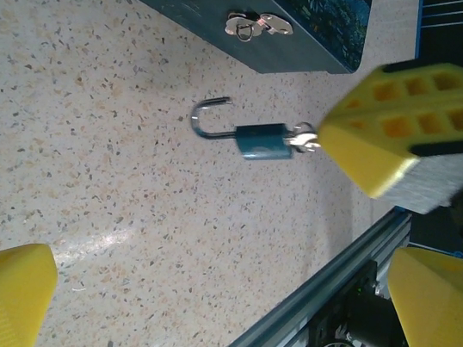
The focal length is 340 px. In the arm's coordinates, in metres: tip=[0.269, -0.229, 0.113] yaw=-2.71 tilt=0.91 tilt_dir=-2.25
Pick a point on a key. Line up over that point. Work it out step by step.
Key: pixel (304, 141)
Going straight down, the gripper lands at: (62, 194)
Error right in the picture ≈ 0.073 m
Error up in the picture ≈ 0.027 m
Picture right, in the arm's axes = (cos(yaw), sin(yaw)) = (cos(-2.71), sin(-2.71)) = (-0.908, -0.418)
Picture up, in the arm's axes = (-sin(yaw), cos(yaw)) = (0.418, -0.908)
Move = error right × picture right + error up × picture up = 0.073 × (-0.908, -0.418) + 0.027 × (0.418, -0.908) = (-0.055, -0.055) m
New position = tip + move = (0.269, -0.229) + (-0.055, -0.055) = (0.214, -0.284) m
Distance to move = √((-0.055)² + (-0.055)²) = 0.078 m
Already lined up (within 0.02 m)? 0.078 ≥ 0.02, so no
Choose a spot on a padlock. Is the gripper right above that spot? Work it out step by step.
Padlock: pixel (262, 143)
Going straight down, the gripper lands at: (62, 194)
Error right in the picture ≈ 0.065 m
Error up in the picture ≈ 0.025 m
Picture right, in the arm's axes = (cos(yaw), sin(yaw)) = (cos(-2.71), sin(-2.71)) = (-0.908, -0.418)
Picture up, in the arm's axes = (-sin(yaw), cos(yaw)) = (0.418, -0.908)
Move = error right × picture right + error up × picture up = 0.065 × (-0.908, -0.418) + 0.025 × (0.418, -0.908) = (-0.049, -0.050) m
New position = tip + move = (0.269, -0.229) + (-0.049, -0.050) = (0.220, -0.279) m
Distance to move = √((-0.049)² + (-0.050)²) = 0.070 m
Lined up (within 0.02 m)? 0.070 ≥ 0.02, so no
